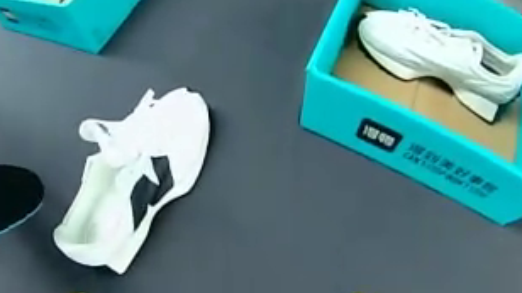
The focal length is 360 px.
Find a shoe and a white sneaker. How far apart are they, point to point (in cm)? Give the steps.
Shoe: at (410, 44), depth ≈ 45.7 cm
White sneaker: at (148, 163), depth ≈ 44.8 cm
Difference across the image ≈ 41.9 cm
Depth difference = 45.7 − 44.8 = 0.9 cm
Distance = √(difference across the image² + depth difference²) = √(41.9² + 0.9²) = 41.9 cm
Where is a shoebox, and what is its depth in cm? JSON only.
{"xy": [502, 166], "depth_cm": 32.0}
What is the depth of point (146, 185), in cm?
44.8
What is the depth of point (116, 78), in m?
0.602
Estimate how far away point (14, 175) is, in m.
0.357
